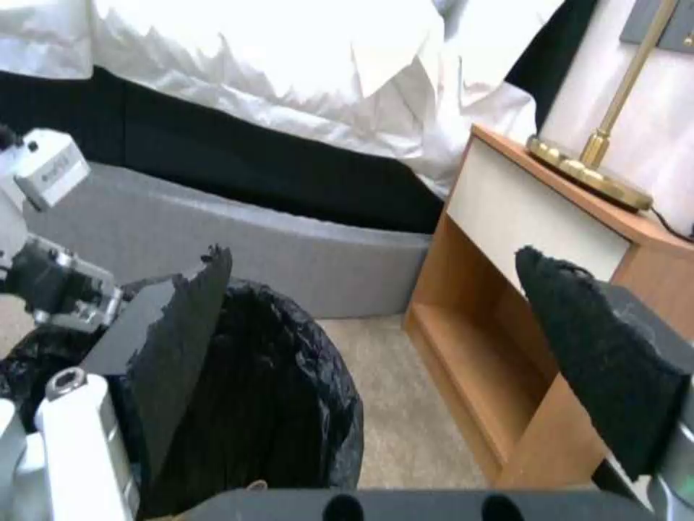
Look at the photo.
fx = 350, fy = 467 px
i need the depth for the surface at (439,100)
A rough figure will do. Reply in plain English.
The surface at (439,100) lies at roughly 0.73 m from the camera.
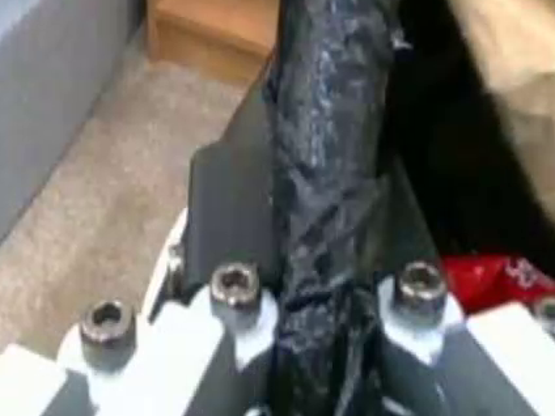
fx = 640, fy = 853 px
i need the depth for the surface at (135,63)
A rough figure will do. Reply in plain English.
The surface at (135,63) lies at roughly 0.88 m from the camera.
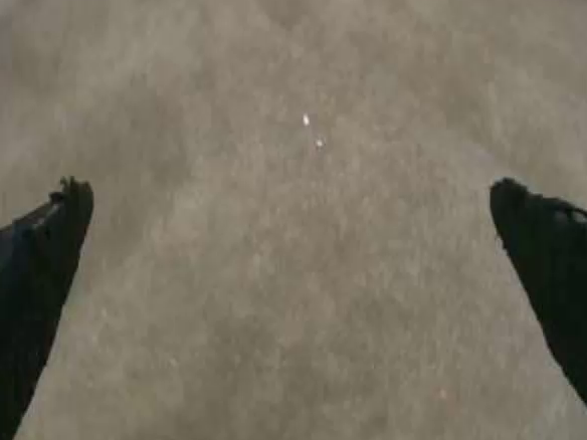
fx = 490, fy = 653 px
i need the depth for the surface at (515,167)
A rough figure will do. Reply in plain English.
The surface at (515,167) lies at roughly 0.60 m from the camera.
